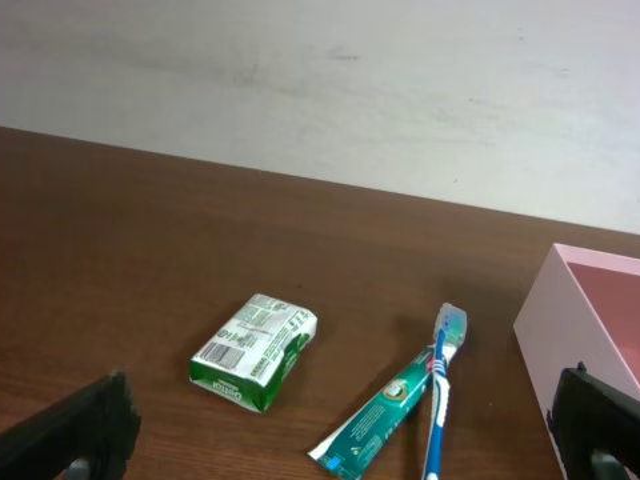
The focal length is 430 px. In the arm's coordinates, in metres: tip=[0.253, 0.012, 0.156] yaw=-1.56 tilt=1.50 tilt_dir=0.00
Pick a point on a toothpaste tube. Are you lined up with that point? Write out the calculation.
Toothpaste tube: pixel (344, 452)
Going straight down, the gripper lands: below the picture
Offset right in the picture ≈ 0.025 m
Offset up in the picture ≈ 0.094 m
Picture right, in the arm's axes = (cos(yaw), sin(yaw)) = (cos(-1.56), sin(-1.56)) = (0.011, -1.000)
Picture up, in the arm's axes = (-sin(yaw), cos(yaw)) = (1.000, 0.011)
Move = offset right × picture right + offset up × picture up = 0.025 × (0.011, -1.000) + 0.094 × (1.000, 0.011) = (0.094, -0.024) m
Goal = tip + move = (0.253, 0.012) + (0.094, -0.024) = (0.347, -0.012) m
Distance to move = √(0.094² + (-0.024)²) = 0.097 m
Lined up (within 0.02 m)? 0.097 ≥ 0.02, so no
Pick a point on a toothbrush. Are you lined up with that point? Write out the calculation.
Toothbrush: pixel (451, 322)
Going straight down, the gripper lands: below the picture
Offset right in the picture ≈ 0.106 m
Offset up in the picture ≈ 0.200 m
Picture right, in the arm's axes = (cos(yaw), sin(yaw)) = (cos(-1.56), sin(-1.56)) = (0.011, -1.000)
Picture up, in the arm's axes = (-sin(yaw), cos(yaw)) = (1.000, 0.011)
Move = offset right × picture right + offset up × picture up = 0.106 × (0.011, -1.000) + 0.200 × (1.000, 0.011) = (0.201, -0.104) m
Goal = tip + move = (0.253, 0.012) + (0.201, -0.104) = (0.454, -0.092) m
Distance to move = √(0.201² + (-0.104)²) = 0.226 m
Lined up (within 0.02 m)? 0.226 ≥ 0.02, so no
